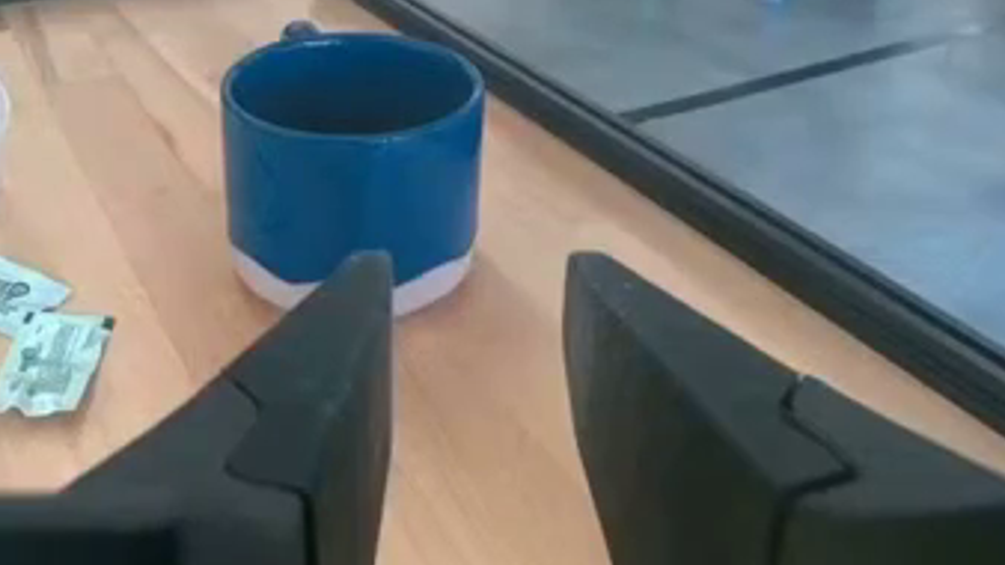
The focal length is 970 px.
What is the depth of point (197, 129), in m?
0.52
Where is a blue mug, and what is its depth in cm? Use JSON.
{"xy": [349, 105], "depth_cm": 41.6}
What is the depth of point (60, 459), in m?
0.30
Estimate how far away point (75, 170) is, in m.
0.48
